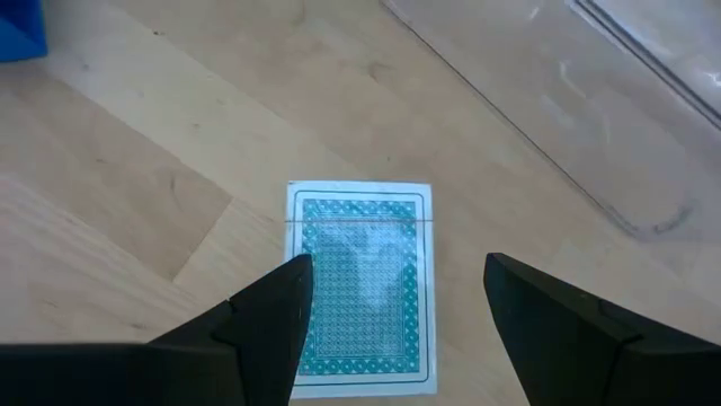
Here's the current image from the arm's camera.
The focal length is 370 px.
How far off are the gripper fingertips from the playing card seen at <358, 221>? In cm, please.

7.0 cm

